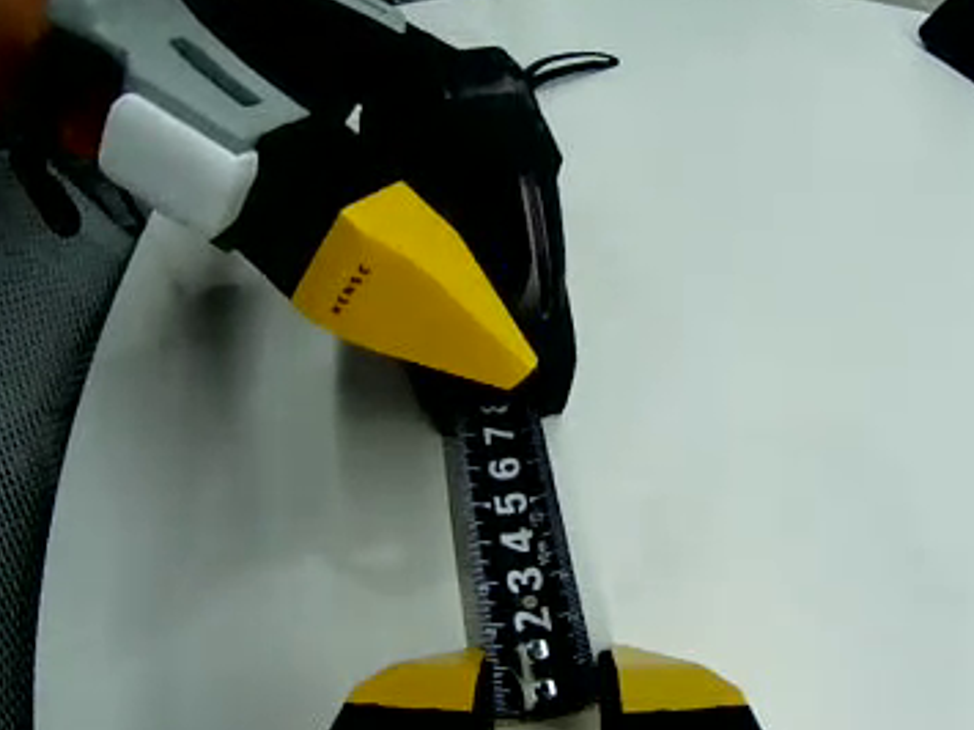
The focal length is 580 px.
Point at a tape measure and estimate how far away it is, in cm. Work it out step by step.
Position in the image: (517, 569)
Edge pixels: (461, 574), (568, 550)
Apparent size = √((568 − 461)² + (574 − 550)²) = 110 px
Real size ≈ 2.4 cm
Depth = focal length × real size ÷ apparent size = 580 × 2.4 ÷ 110 = 12.7 cm
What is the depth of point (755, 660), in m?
0.121
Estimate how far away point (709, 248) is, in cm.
20.5
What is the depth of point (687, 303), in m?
0.189
